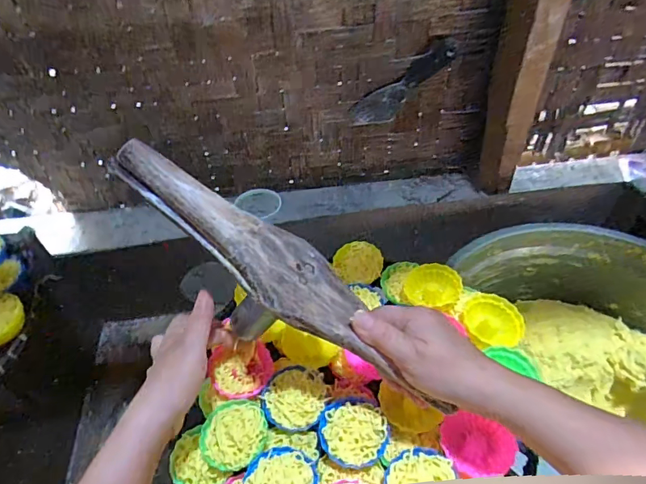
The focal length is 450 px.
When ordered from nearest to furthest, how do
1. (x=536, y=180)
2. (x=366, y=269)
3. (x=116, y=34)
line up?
(x=366, y=269) < (x=116, y=34) < (x=536, y=180)

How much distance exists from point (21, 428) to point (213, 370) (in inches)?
9.99

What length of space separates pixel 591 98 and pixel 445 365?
0.68m

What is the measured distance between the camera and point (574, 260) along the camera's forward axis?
702 mm

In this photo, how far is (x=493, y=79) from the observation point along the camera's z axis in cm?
70.3

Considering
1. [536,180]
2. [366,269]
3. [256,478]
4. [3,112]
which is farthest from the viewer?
[536,180]

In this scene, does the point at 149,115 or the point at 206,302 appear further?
the point at 149,115

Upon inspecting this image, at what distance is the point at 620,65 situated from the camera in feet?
2.41

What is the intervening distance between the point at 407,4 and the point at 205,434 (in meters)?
0.58

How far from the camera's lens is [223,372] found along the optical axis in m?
0.44

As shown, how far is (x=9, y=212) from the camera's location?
2.892 feet

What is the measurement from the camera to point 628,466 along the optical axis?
0.27 metres

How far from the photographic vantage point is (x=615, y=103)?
0.81 m

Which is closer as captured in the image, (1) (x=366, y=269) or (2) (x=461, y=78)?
(1) (x=366, y=269)

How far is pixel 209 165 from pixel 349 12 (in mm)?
353

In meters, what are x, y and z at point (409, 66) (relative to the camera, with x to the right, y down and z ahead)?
(0.133, -0.270, 0.689)

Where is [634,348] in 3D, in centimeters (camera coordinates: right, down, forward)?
(43.1, 14.7, 62.4)

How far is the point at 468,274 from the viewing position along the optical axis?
67.6 cm

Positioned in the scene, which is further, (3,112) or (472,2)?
(3,112)

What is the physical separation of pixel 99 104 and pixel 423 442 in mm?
665

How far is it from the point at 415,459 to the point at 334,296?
0.16m

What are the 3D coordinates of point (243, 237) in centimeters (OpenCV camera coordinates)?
(-5.9, -0.3, 33.0)

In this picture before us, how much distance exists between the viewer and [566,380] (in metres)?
0.62
